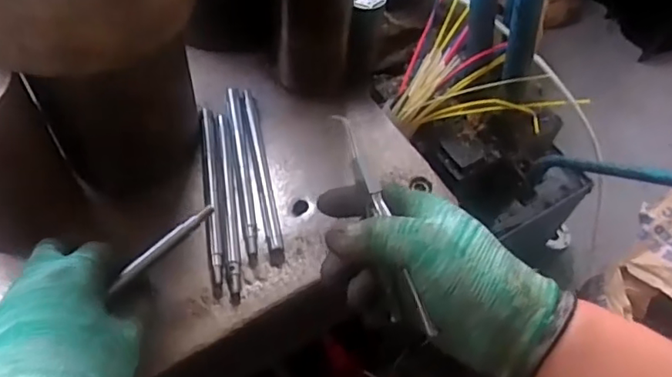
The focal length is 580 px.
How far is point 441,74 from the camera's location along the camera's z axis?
0.618 metres

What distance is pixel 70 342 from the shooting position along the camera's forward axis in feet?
1.054

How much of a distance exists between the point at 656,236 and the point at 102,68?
726 millimetres

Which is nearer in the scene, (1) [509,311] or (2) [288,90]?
(1) [509,311]

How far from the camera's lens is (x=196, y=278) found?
1.410 feet

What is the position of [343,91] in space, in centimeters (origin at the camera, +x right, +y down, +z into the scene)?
(0.7, -9.1, 54.2)

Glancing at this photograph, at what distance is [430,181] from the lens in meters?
0.494

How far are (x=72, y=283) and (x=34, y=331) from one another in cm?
3.2

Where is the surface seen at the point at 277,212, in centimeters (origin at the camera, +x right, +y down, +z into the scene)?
(-4.6, 1.9, 46.6)

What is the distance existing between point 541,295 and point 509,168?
1.146 ft

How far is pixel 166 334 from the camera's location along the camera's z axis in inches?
15.81

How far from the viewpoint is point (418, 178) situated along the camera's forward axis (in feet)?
1.631

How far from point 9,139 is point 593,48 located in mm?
1183

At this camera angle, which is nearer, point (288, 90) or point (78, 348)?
point (78, 348)

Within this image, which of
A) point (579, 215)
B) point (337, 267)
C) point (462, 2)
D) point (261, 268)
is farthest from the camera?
point (579, 215)

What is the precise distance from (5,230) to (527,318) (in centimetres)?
35.9

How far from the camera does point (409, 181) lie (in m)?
0.494

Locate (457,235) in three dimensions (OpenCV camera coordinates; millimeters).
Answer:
(67, 26, 320)

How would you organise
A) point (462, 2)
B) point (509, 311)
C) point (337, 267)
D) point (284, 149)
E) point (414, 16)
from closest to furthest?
point (509, 311) → point (337, 267) → point (284, 149) → point (462, 2) → point (414, 16)

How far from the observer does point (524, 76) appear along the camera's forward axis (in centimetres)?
57.3

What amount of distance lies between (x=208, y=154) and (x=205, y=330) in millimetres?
148

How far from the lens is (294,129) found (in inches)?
20.41

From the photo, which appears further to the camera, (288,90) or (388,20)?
(388,20)
